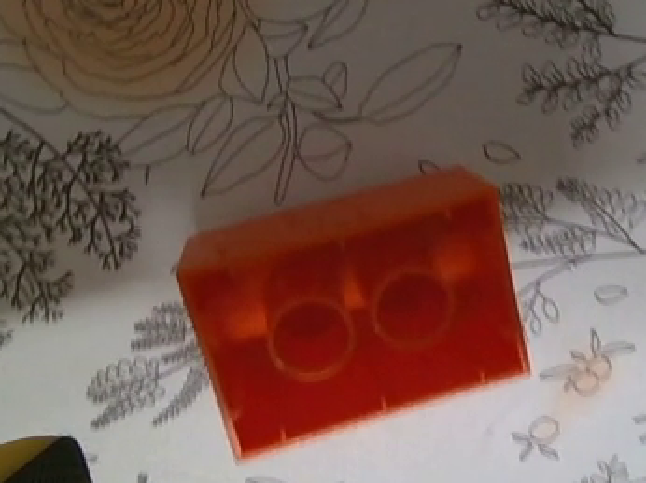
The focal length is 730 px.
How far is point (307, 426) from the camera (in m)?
0.111
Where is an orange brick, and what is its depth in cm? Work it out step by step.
Position in the image: (340, 312)
Opposite edges: (205, 350), (507, 260)
Apparent size = sqrt((507 - 205)**2 + (350 - 260)**2) = 315 px
Physical size ~ 4.7 cm
Distance = focal length * physical size / apparent size = 730 * 4.7 / 315 = 10.9 cm
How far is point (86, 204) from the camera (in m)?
0.120
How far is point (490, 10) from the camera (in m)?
0.125
